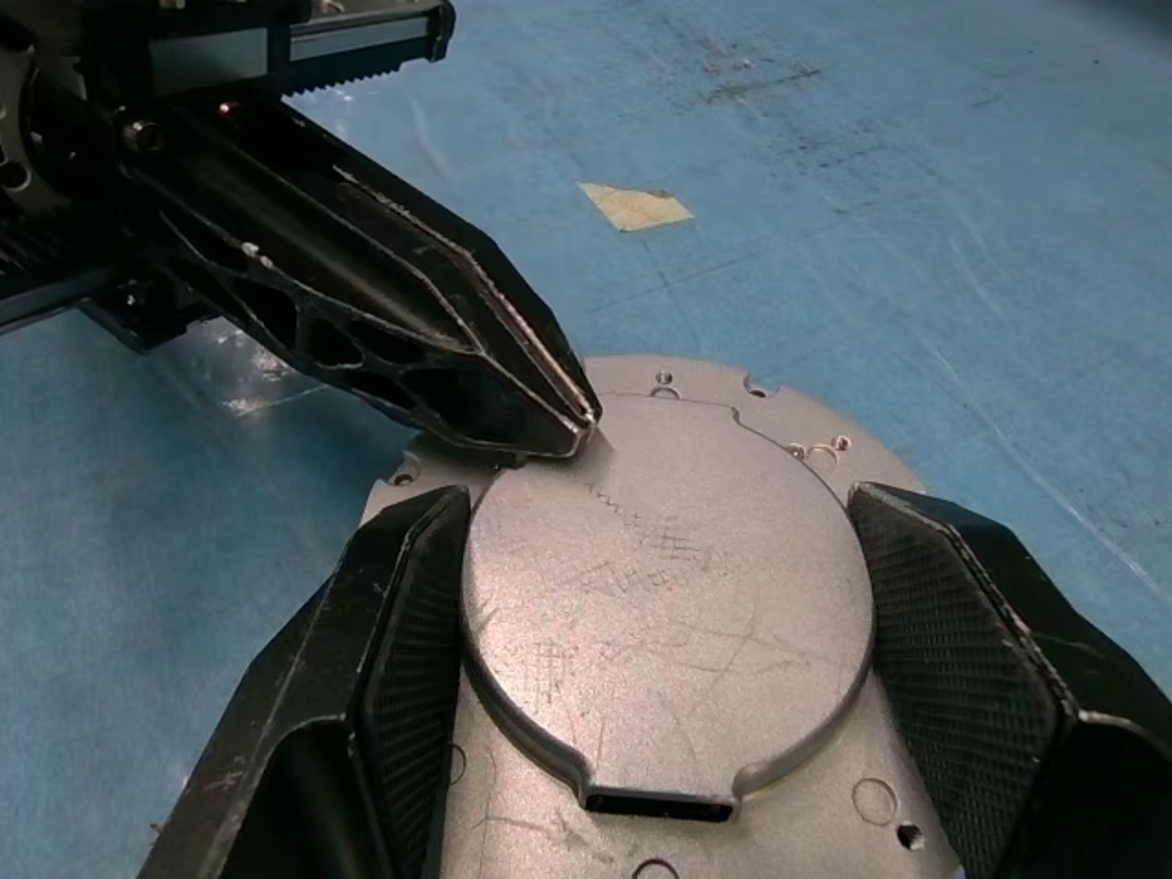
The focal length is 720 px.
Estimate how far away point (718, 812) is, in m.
0.075
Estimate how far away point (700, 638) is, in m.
0.086
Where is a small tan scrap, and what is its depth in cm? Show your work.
Location: (634, 207)
Endpoints: (595, 206), (693, 217)
Size in pixels = √((693 − 595)² + (217 − 206)²) = 99 px
Actual size ≈ 3.1 cm
Depth = focal length × actual size / size in pixels = 720 × 3.1 / 99 = 22.5 cm
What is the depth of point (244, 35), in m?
0.105
